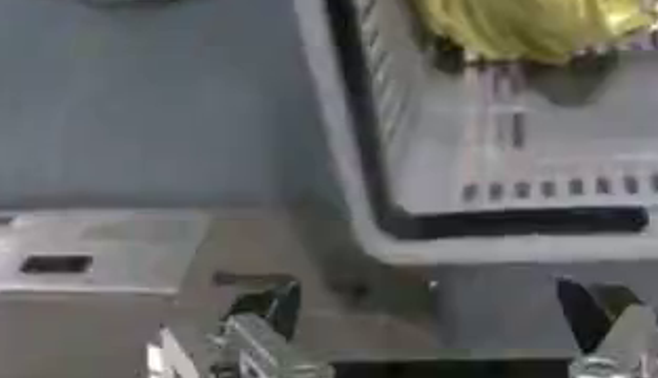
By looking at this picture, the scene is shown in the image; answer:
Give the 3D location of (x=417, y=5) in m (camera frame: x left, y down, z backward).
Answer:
(-0.071, -0.147, -0.543)

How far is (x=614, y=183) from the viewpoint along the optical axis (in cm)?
46.8

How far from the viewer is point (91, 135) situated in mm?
935

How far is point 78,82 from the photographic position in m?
0.89

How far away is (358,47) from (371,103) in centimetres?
4.1

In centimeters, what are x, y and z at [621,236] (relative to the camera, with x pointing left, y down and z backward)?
(-18.9, 3.1, -43.3)

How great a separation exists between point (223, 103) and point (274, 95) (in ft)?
0.22

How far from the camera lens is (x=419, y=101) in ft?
1.88

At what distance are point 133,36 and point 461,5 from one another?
44.1 cm

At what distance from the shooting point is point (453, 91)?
0.59 metres

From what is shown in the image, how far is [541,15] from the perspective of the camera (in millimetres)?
494

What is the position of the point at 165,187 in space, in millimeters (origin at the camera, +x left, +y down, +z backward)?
(218, -3, -971)

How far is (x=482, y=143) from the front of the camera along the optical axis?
53.6 cm

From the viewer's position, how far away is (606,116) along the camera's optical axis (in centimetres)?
52.6

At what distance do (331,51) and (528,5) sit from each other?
191 mm

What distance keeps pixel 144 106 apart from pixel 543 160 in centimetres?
55.4

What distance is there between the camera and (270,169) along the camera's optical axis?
0.91 metres
